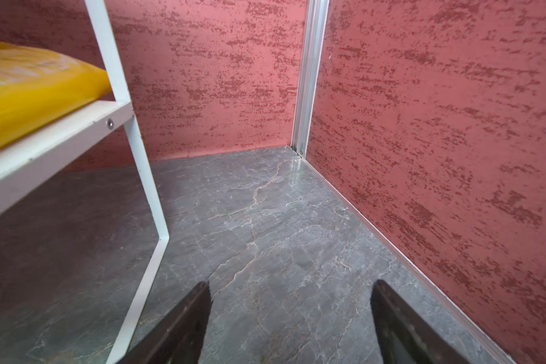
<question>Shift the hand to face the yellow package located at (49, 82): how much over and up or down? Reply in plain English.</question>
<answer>Pointing the fingers straight at the yellow package located at (49, 82) calls for a shift of 16 centimeters to the left and 8 centimeters up.</answer>
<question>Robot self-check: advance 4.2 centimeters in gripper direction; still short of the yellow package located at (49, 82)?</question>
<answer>Yes.</answer>
